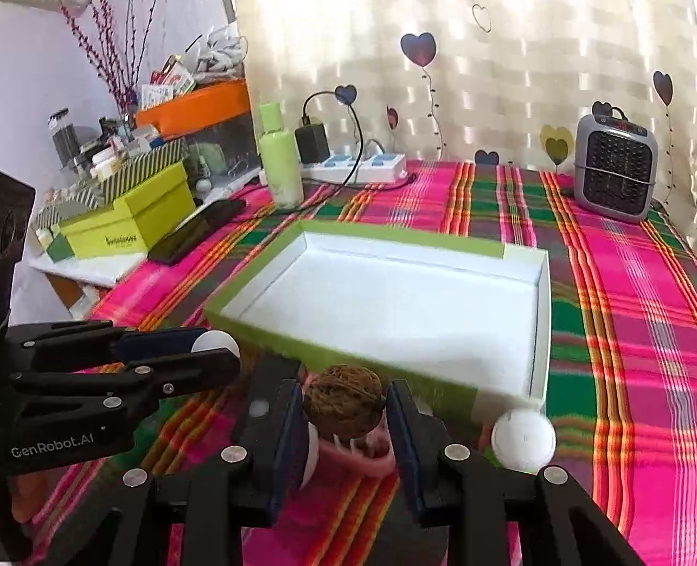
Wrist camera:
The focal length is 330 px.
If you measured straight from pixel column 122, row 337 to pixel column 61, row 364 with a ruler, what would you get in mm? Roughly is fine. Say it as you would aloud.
Forty-one millimetres.
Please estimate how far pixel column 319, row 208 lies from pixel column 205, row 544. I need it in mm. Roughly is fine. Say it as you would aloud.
Four hundred twenty-seven millimetres.
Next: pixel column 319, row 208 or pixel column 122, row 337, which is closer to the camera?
Pixel column 122, row 337.
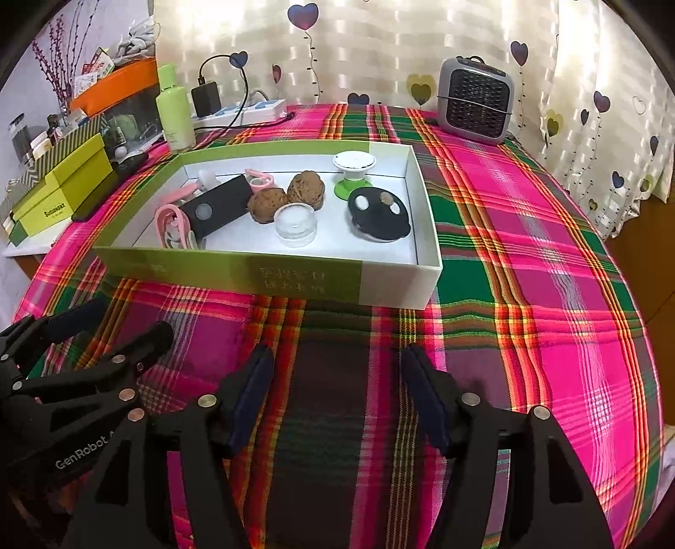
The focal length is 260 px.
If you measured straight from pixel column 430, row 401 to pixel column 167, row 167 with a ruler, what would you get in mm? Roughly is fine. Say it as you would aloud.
Two hundred ninety millimetres.
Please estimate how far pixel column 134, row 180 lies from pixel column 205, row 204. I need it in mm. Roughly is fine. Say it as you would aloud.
Two hundred forty-seven millimetres.
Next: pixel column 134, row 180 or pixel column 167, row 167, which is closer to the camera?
Pixel column 167, row 167.
